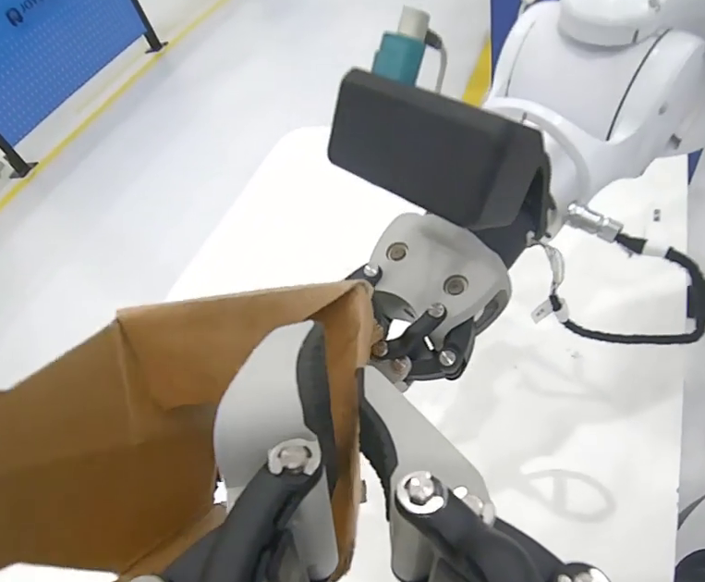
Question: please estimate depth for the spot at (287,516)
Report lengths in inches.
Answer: 3.1 inches

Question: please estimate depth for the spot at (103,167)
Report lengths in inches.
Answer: 96.0 inches

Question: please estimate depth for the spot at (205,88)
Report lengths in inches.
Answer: 108.8 inches

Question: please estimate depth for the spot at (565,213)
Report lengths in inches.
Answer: 9.2 inches

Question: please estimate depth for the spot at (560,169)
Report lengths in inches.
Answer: 8.9 inches

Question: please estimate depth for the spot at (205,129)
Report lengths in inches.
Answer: 95.8 inches

